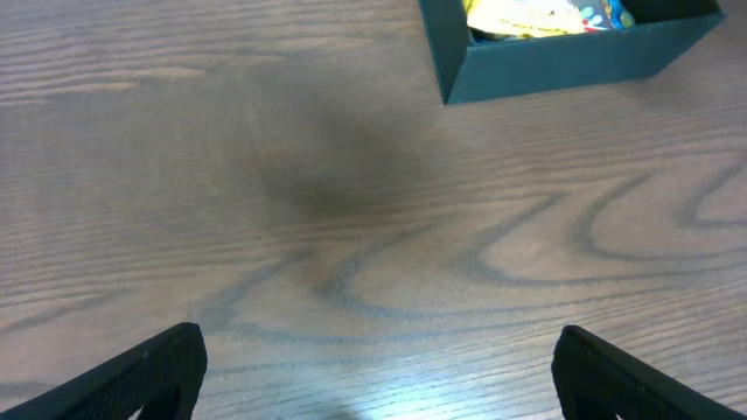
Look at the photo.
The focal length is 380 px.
the small blue box seen at (491, 70) depth along approach from fingertips: 0.239 m.
the small blue box seen at (491, 70) up/down offset (gripper frame): Up 0.041 m.
the small blue box seen at (491, 70) L-R distance from jaws: Right 0.089 m.
